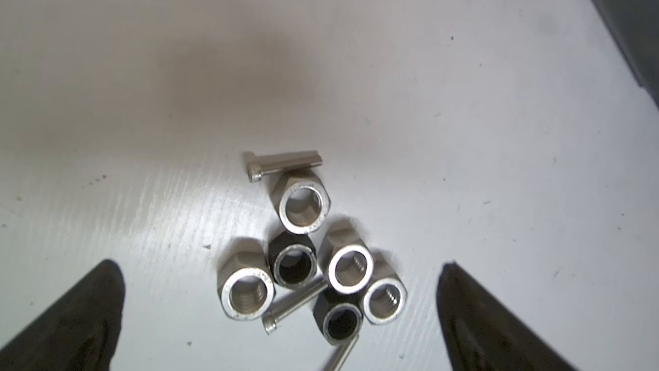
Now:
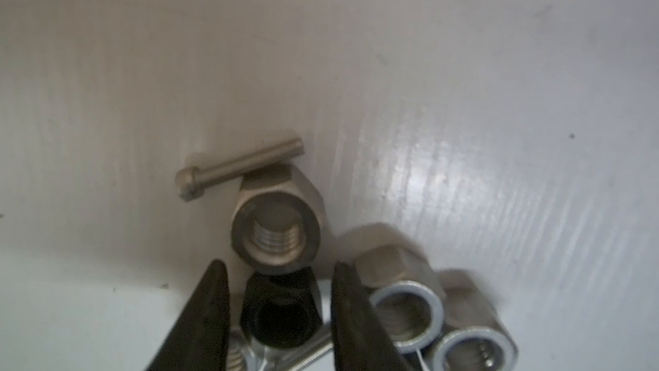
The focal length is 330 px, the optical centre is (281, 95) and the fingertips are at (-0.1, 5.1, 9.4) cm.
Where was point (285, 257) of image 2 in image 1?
[301, 227]
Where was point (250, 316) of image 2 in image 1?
[275, 261]
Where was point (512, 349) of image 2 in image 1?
[405, 293]
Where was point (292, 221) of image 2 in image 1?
[308, 205]
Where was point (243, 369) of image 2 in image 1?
[264, 298]
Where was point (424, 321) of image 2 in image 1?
[363, 272]
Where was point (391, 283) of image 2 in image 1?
[349, 245]
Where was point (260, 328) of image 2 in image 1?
[279, 269]
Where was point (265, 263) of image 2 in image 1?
[290, 228]
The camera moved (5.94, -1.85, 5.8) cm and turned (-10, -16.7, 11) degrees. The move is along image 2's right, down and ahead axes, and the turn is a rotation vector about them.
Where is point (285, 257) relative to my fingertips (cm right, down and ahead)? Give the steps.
Same point in image 1: (301, 227)
Lens distortion: small
With the camera's turn undone = (301, 227) rotated by (10, 16.7, -11) degrees = (419, 155)
Parallax in x = 419 - 285 = 134 px
Pixels from centre = 419 - 281 = 138 px
Depth = (focal length * move right - pixels from centre * move ahead) / parallax = (330 * 5.94 - 138 * 5.8) / 134 = (1960.2 - 800.4) / 134 = 1159.8 / 134 = 8.7 cm
Right of the camera ~ 0.1 cm
Down from the camera ~ 4.0 cm
From the fingertips = (right, down, depth) - fingertips = (0.1, 4.0, 8.7) - (-0.1, 5.1, 9.4) = (0.2, -1.1, -0.7) cm
Would closing now pinch that exact spot? maybe
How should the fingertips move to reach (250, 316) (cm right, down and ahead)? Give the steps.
Same point in image 1: (275, 261)
Lens distortion: small
With the camera's turn undone = (275, 261) rotated by (10, 16.7, -11) degrees = (397, 189)
Parallax in x = 397 - 250 = 147 px
Pixels from centre = 397 - 281 = 116 px
Depth = (focal length * move right - pixels from centre * move ahead) / parallax = (330 * 5.94 - 116 * 5.8) / 147 = (1960.2 - 672.8) / 147 = 1287.4 / 147 = 8.8 cm
Right of the camera ~ -0.8 cm
Down from the camera ~ 5.5 cm
From the fingertips = (right, down, depth) - fingertips = (-0.8, 5.5, 8.8) - (-0.1, 5.1, 9.4) = (-0.7, 0.4, -0.6) cm
Would closing now pinch that exact spot? yes
